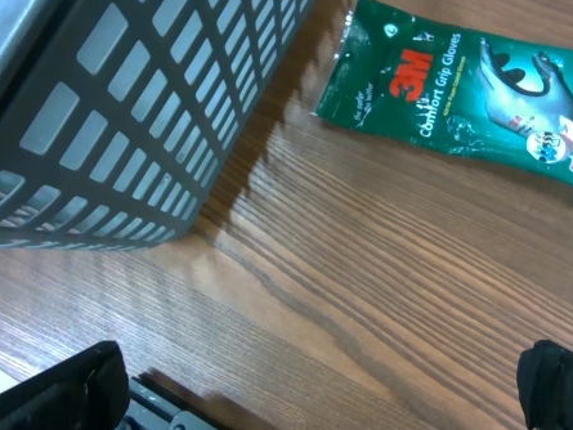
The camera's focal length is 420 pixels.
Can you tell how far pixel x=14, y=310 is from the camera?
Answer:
15.9 inches
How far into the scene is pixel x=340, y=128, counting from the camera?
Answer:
15.7 inches
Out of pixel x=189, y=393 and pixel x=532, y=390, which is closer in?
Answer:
pixel x=532, y=390
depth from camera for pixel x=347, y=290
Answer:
14.4 inches
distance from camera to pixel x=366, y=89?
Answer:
15.3 inches
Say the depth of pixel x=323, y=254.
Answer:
14.8 inches
